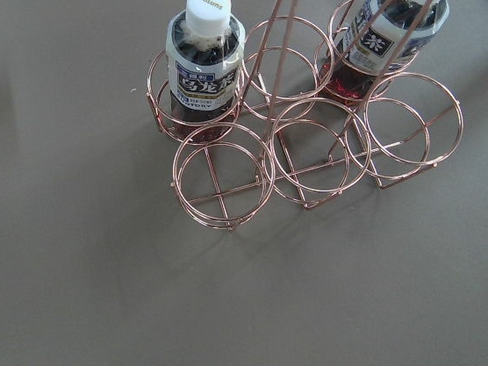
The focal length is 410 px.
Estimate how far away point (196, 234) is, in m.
0.443
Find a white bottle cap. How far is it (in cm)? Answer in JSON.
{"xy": [208, 5], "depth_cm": 27.1}
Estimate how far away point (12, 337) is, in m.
0.414
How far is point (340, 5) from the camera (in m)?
0.513
